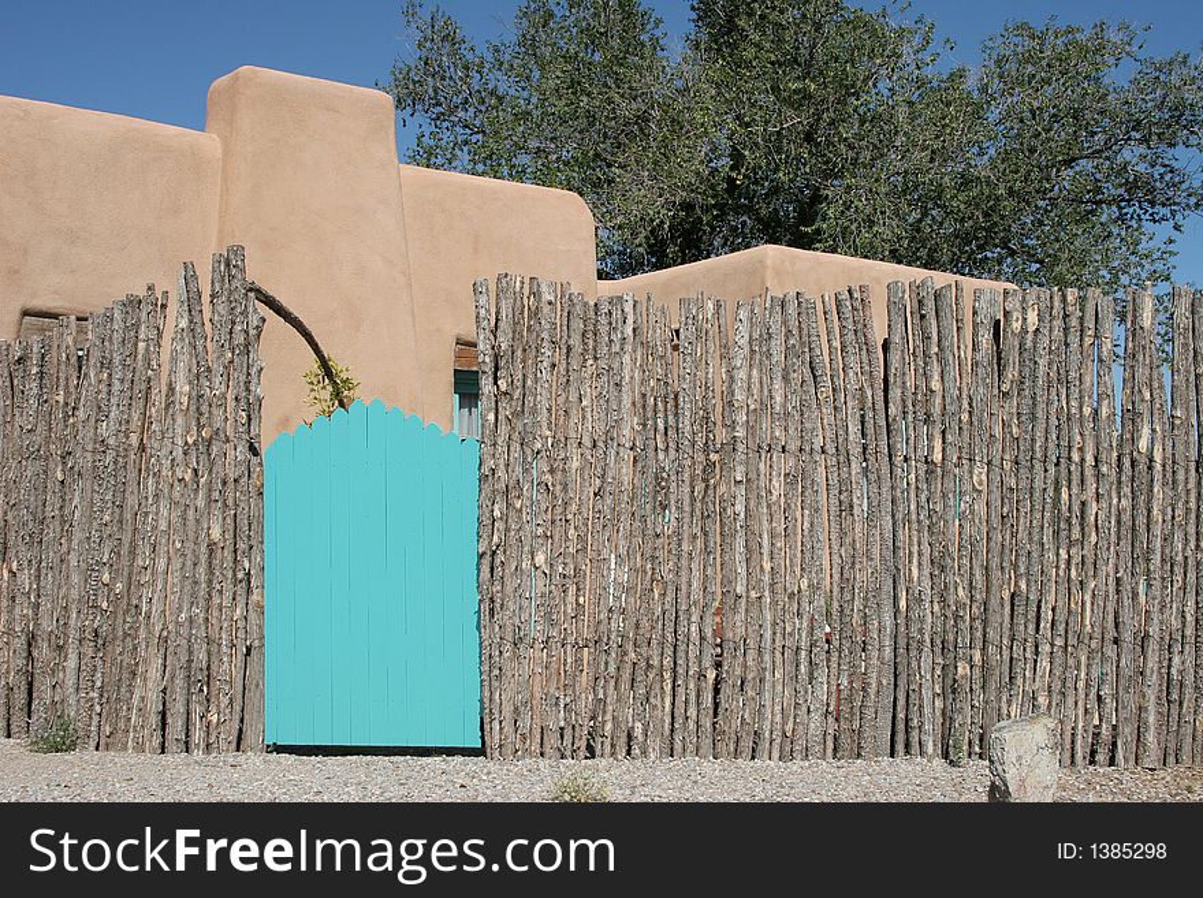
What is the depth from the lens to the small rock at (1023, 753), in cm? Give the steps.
Opposite edges: (1028, 716), (1028, 802)
Physical size parallel to the image plane ≈ 35.6 cm
Apparent size = 802 − 716 = 86 px
Focal length ≈ 1270 px
Distance = focal length × physical size / apparent size = 1270 × 35.6 / 86 = 525.7 cm
